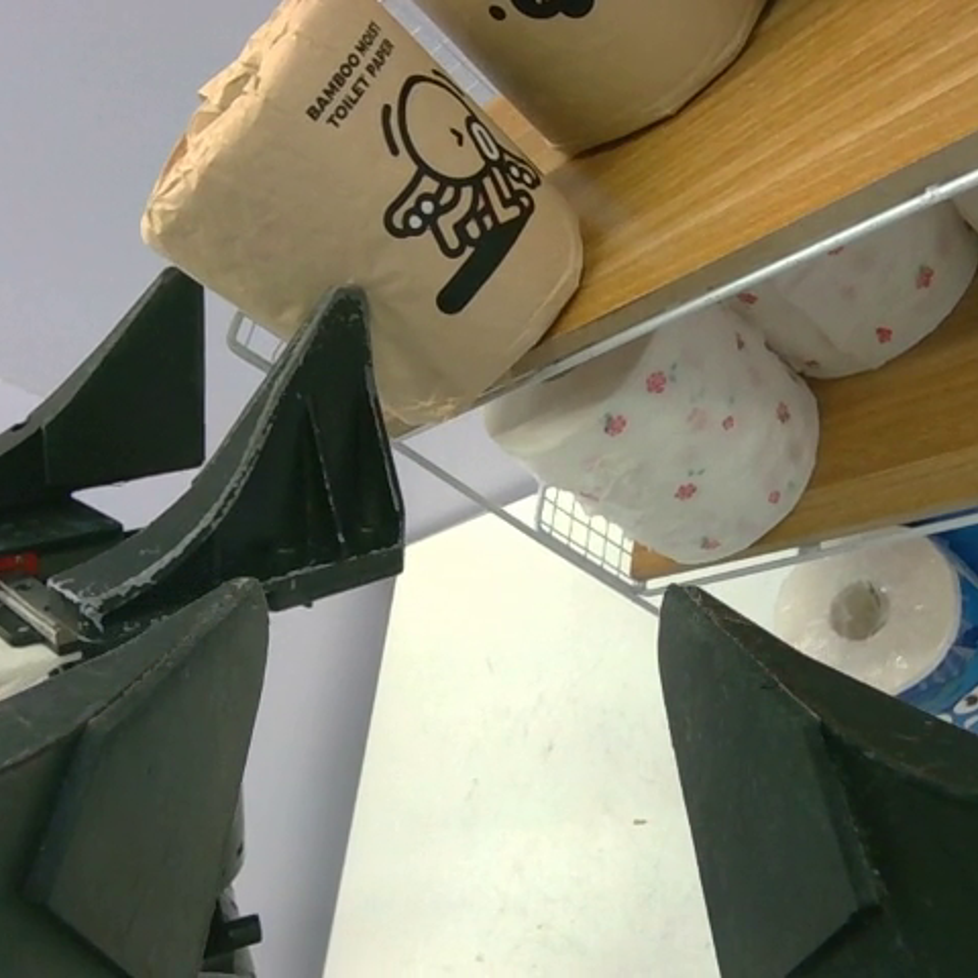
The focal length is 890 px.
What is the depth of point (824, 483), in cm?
38.6
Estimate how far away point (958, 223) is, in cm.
36.3
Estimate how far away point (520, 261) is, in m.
0.275
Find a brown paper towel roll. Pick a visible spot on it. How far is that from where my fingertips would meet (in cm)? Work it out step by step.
Where the fingertips would meet: at (460, 596), depth ≈ 14.9 cm
Brown paper towel roll: at (343, 178), depth ≈ 24.7 cm
Forward = object depth - fingertip depth = 24.7 - 14.9 = 9.8 cm
Right of the fingertips ≈ -3.5 cm
Down from the fingertips ≈ -10.5 cm
Distance = sqrt(forward^2 + right^2 + down^2) = sqrt(9.8^2 + (-3.5)^2 + (-10.5)^2) = 14.8 cm
